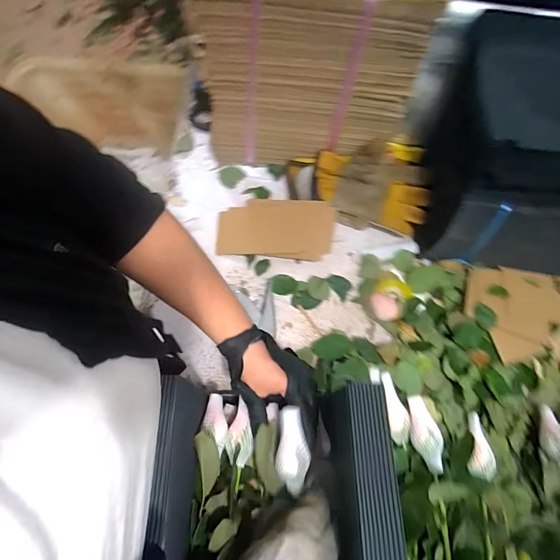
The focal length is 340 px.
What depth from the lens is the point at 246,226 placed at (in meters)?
0.569

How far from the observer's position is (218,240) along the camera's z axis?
57.5 centimetres

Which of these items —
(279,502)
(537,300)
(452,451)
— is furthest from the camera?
(537,300)

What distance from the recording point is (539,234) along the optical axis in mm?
479

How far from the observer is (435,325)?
522mm

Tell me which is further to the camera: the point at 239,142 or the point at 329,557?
the point at 239,142

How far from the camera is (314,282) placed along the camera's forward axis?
55.3 centimetres

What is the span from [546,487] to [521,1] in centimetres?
62.7

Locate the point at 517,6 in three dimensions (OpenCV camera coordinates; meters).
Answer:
(0.316, -0.364, 0.454)

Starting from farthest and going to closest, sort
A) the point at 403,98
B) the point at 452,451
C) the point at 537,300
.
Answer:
the point at 537,300 > the point at 403,98 > the point at 452,451

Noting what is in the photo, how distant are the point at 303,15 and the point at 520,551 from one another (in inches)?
26.11

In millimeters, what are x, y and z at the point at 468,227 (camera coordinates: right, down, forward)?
(268, -75, 484)

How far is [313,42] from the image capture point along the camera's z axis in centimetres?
42.4

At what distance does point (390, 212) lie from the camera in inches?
22.41

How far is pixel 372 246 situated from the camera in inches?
22.84

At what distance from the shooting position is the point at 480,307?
20.49 inches

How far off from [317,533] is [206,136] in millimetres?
636

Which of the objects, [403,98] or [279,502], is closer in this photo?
[279,502]

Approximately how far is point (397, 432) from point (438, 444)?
0.155ft

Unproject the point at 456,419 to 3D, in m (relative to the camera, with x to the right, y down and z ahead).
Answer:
(0.236, 0.187, 0.457)

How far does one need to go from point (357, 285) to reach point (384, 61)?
31.1 cm

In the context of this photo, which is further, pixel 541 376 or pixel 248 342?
pixel 541 376

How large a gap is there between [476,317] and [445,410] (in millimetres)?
149
